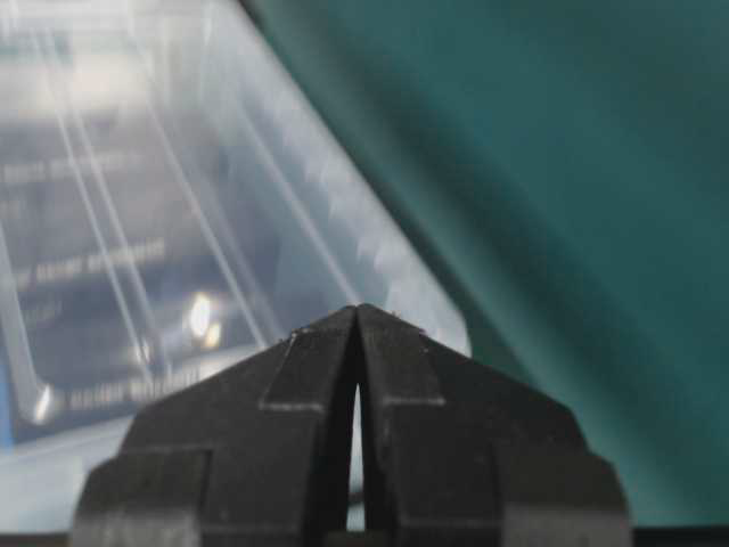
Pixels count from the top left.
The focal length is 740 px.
### Tell which is farther away: the point at (558, 76) or the point at (326, 178). Tell me briefly.
Farther: the point at (558, 76)

### Nearer to camera: the point at (284, 276), or the point at (557, 107)? Tell me briefly.
The nearer one is the point at (284, 276).

### depth of the point at (395, 112)
A rough figure will do. Tell me briefly.
That's 0.60 m.

### From where this photo was taken, how far away is the point at (95, 443)? A rough figure will do. Tell me briefly.
Estimated at 0.27 m.

### 0.2 m — is the point at (568, 275) closer than that to the camera?
no

### How far is the point at (395, 112) from the point at (558, 76)? A rough figure will do. Tell me briefly.
About 0.18 m apart.

### How far off is the point at (284, 276) from the point at (95, 443)? A rough figure will do. Tell me briefly.
Roughly 0.12 m in a straight line.

